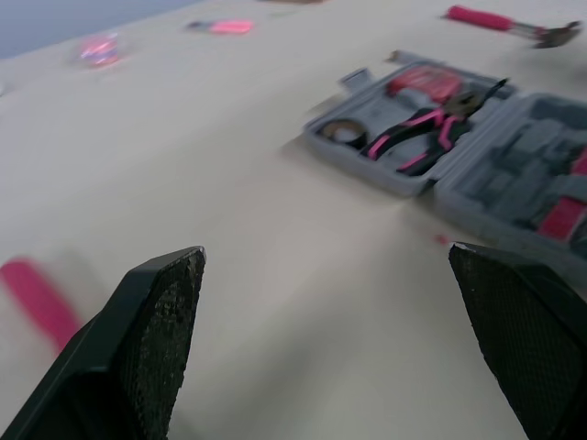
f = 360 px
Where along the depth axis is the spot at x=487, y=181, counting from the camera (cm)? Answer: 25.0cm.
Guess how far the spot at x=383, y=76 is from the lens. (in cm) Answer: 39.2cm.
Now find how far the spot at x=331, y=150 is from the spot at x=137, y=273. (in cm) Answer: 22.7cm.
